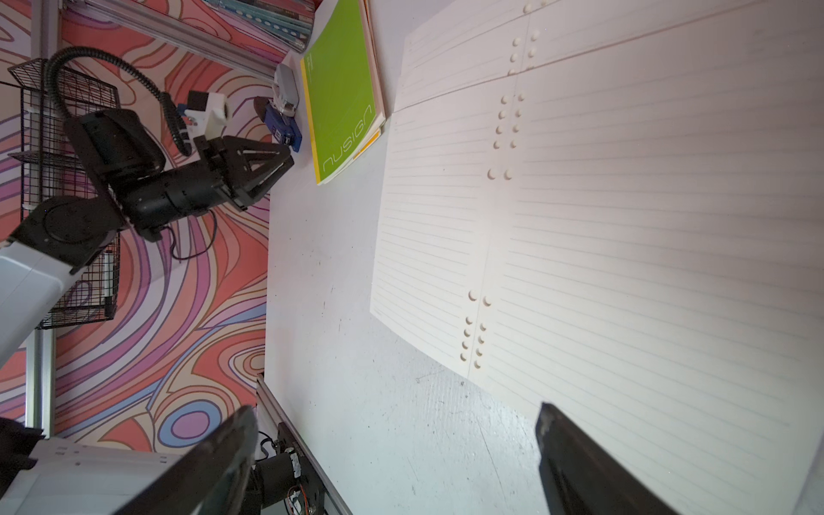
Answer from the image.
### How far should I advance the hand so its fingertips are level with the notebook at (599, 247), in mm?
89mm

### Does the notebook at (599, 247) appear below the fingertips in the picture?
no

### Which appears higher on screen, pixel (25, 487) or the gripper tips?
the gripper tips

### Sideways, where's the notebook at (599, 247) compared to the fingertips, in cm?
right by 11.4cm

